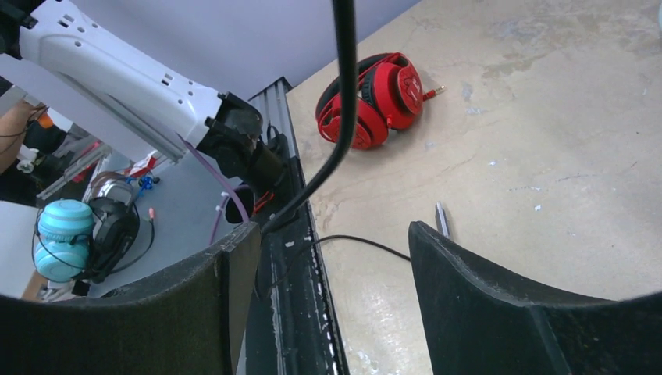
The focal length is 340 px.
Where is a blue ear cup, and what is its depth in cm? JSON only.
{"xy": [65, 218], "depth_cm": 59.5}
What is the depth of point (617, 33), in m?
0.377
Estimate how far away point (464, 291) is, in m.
0.085
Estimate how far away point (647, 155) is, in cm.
29.5
